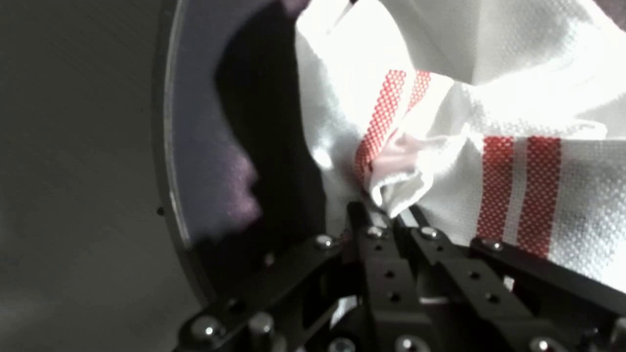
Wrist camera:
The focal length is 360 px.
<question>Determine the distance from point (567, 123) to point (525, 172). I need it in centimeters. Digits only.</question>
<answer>2.8</answer>
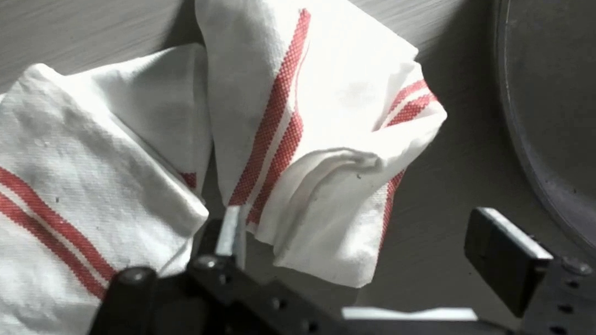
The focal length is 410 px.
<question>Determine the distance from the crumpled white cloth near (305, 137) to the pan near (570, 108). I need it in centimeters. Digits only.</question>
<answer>19.0</answer>
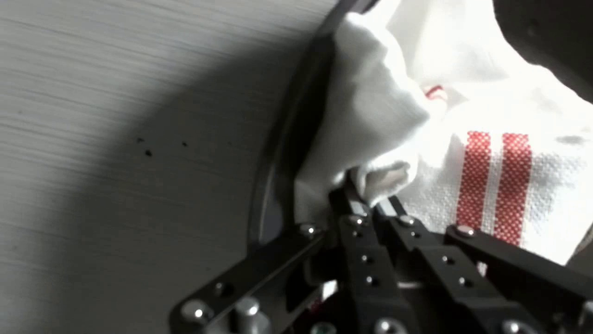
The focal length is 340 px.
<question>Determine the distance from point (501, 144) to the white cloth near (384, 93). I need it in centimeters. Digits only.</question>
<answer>6.3</answer>
